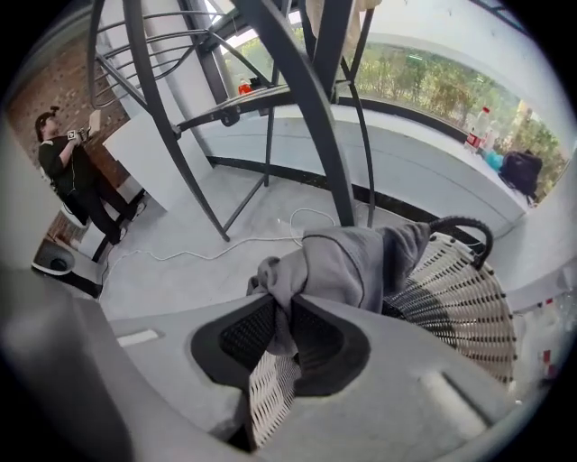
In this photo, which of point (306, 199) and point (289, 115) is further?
point (306, 199)

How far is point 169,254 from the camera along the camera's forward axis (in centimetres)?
71.7

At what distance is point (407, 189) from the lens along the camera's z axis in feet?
1.498

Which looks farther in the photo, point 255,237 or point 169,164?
point 169,164

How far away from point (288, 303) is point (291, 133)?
0.711m

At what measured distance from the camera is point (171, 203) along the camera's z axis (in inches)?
39.20

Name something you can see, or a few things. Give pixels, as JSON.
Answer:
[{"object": "grey garment", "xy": [347, 266]}]

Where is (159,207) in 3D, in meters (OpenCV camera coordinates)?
(-1.216, -0.206, 1.065)

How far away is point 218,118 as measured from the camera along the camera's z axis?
15.5 cm

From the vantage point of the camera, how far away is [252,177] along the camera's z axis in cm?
96.3

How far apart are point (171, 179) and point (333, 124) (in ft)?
4.314

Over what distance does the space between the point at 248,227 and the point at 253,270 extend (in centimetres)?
23.5

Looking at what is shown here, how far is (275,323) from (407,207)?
29.71 inches

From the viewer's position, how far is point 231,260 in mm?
624

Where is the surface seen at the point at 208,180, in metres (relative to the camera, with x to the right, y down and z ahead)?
(-0.656, -0.434, 1.089)

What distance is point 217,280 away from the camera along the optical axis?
57.9cm

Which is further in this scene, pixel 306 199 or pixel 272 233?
pixel 306 199

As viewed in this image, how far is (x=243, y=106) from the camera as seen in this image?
5.23 inches
